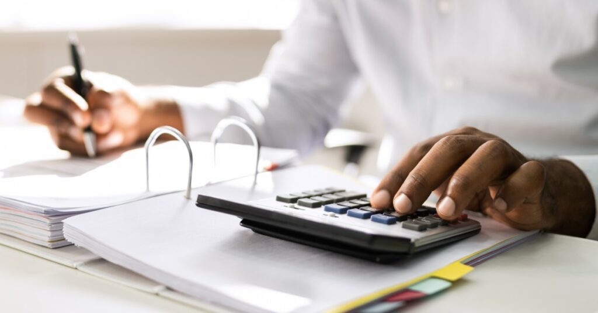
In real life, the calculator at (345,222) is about 185 mm long.
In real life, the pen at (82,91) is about 130 mm long.
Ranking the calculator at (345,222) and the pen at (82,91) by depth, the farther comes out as the pen.
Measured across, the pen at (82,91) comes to 12 mm.
